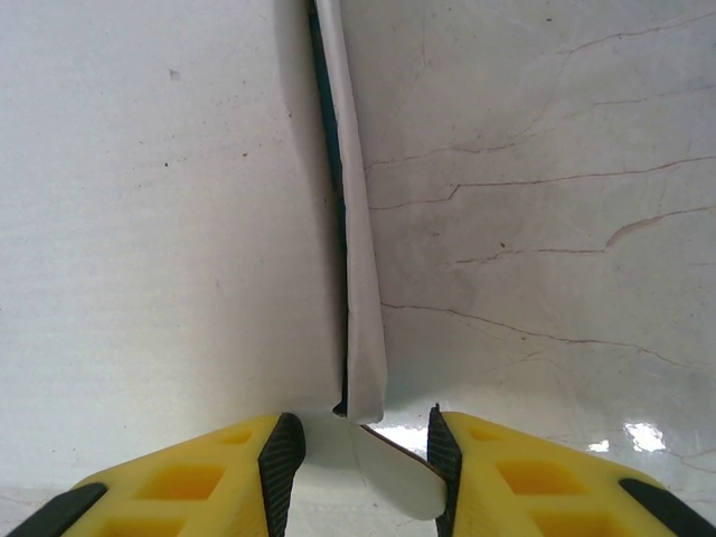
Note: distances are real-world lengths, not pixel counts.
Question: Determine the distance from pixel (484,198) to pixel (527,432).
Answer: about 57 millimeters

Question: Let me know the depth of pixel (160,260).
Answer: about 120 millimeters

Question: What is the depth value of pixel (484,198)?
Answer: about 99 millimeters

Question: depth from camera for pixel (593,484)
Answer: about 60 millimeters

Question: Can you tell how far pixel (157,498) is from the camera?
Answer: about 63 millimeters

